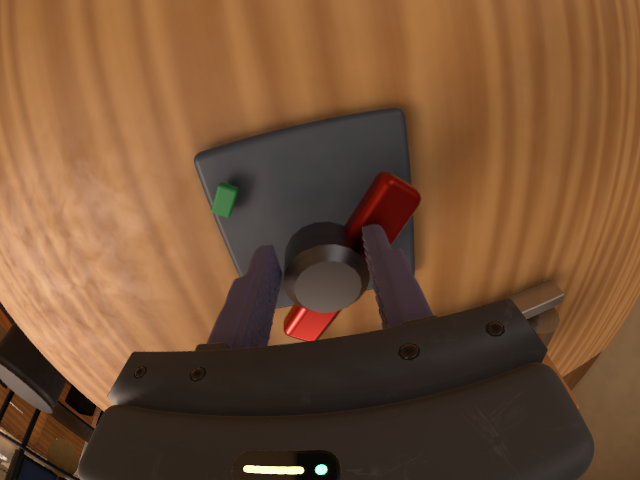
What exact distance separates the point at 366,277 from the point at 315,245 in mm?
34

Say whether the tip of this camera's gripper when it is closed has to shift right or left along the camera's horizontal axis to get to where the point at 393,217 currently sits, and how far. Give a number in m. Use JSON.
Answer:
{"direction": "right", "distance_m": 0.039}

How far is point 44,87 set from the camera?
0.441ft

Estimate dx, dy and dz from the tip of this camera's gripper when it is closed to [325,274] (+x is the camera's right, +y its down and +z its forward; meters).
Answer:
(0.003, 0.011, -0.008)

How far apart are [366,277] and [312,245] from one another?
0.114 ft

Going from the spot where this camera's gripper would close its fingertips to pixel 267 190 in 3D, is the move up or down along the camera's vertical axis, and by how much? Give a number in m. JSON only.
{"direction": "up", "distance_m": 0.040}

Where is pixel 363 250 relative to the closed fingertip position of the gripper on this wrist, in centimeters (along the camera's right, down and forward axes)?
(2.4, 0.0, 0.5)

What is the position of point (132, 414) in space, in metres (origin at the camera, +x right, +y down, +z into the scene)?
(-0.045, 0.042, 0.049)

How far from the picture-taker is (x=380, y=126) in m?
0.175

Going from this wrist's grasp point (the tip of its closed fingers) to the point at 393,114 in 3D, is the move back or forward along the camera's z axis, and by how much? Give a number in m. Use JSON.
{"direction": "forward", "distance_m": 0.019}

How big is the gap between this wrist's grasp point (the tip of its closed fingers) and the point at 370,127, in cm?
8.9

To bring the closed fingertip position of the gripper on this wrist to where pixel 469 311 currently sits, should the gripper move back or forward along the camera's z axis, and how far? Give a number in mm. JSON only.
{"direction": "back", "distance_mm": 92}

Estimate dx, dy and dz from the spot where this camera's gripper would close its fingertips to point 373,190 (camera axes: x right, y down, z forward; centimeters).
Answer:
(2.8, -3.2, -0.7)

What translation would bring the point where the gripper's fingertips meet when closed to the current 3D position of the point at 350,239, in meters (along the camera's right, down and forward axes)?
(0.017, -0.006, 0.002)

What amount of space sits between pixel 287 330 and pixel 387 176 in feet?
0.396

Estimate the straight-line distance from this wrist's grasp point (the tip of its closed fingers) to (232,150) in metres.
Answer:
0.090

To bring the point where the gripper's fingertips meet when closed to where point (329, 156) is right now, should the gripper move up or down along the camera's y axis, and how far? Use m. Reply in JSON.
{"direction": "up", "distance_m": 0.061}

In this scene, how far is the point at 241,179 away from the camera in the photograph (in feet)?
0.611

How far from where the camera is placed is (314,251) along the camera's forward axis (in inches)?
5.59

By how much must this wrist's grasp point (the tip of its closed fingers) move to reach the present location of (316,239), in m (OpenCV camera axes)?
(-0.002, -0.006, -0.005)
